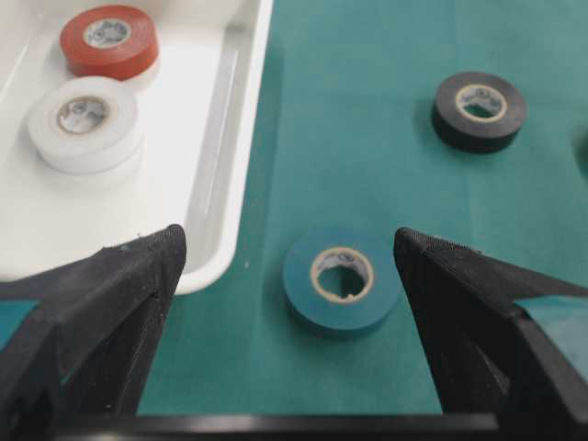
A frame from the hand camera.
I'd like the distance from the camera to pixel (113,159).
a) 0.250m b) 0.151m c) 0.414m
c)
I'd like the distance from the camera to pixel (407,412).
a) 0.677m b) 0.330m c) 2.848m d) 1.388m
b)
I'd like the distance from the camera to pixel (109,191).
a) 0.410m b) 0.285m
a)
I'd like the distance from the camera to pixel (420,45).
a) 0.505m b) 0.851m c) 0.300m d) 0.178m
a)
